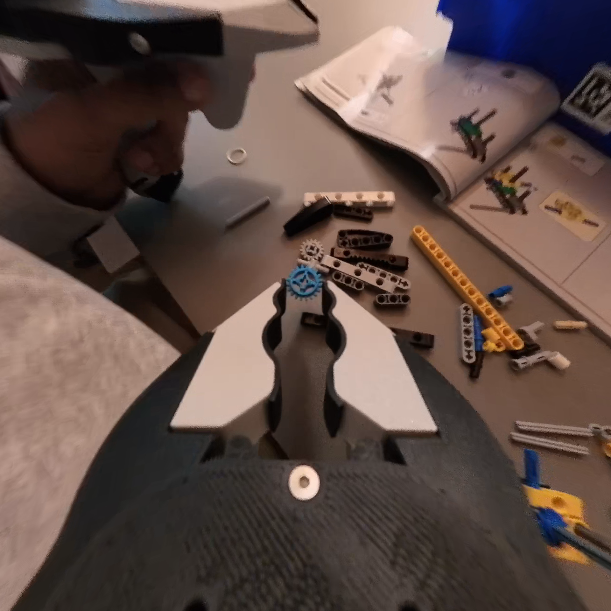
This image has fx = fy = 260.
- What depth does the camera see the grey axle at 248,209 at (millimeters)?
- The grey axle at 248,209 is at a depth of 201mm.
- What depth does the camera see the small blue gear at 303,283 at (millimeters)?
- The small blue gear at 303,283 is at a depth of 155mm.
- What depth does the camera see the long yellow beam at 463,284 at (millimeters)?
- The long yellow beam at 463,284 is at a depth of 178mm.
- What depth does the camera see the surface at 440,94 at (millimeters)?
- The surface at 440,94 is at a depth of 212mm.
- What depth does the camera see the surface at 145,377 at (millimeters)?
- The surface at 145,377 is at a depth of 140mm.
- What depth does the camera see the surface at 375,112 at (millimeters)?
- The surface at 375,112 is at a depth of 219mm.
